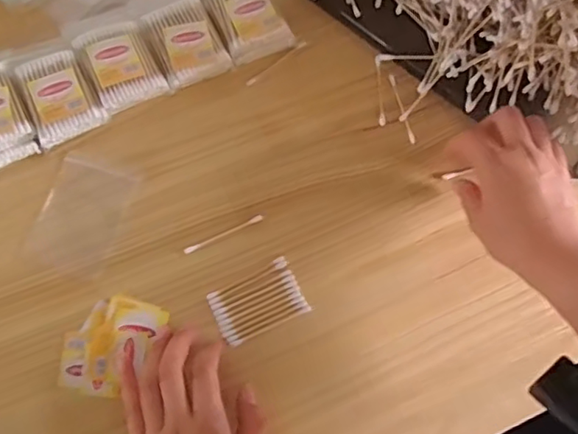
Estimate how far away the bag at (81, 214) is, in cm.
48.2
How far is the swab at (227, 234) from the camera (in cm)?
48.0
